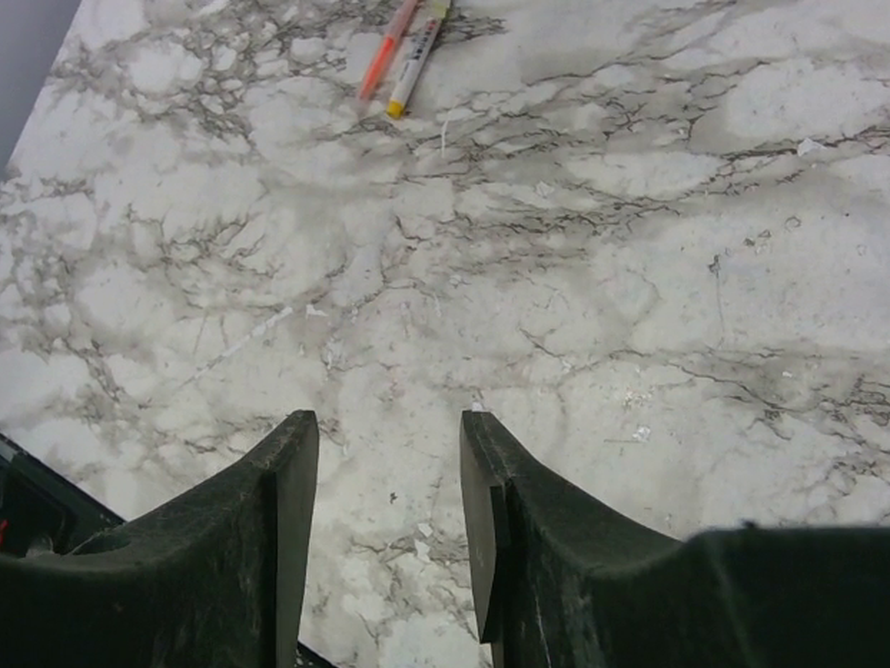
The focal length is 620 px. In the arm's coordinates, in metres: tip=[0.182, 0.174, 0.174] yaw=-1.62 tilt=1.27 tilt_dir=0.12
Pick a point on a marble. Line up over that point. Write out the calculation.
Marble: pixel (666, 249)
Going straight down, the gripper lands at: (575, 493)
Gap right in the image ≈ 0.056 m
Gap up in the image ≈ 0.110 m
Image right, in the arm's axes = (cos(yaw), sin(yaw)) = (cos(-1.62), sin(-1.62)) = (-0.049, -0.999)
Image up, in the arm's axes = (-sin(yaw), cos(yaw)) = (0.999, -0.049)
Move = gap right · image right + gap up · image up = 0.056 · (-0.049, -0.999) + 0.110 · (0.999, -0.049) = (0.107, -0.061) m
New position = tip + move = (0.182, 0.174) + (0.107, -0.061) = (0.289, 0.113) m
Distance to move = √(0.107² + (-0.061)²) = 0.123 m
Lined up to begin with (within 0.02 m)? 0.123 ≥ 0.02, so no
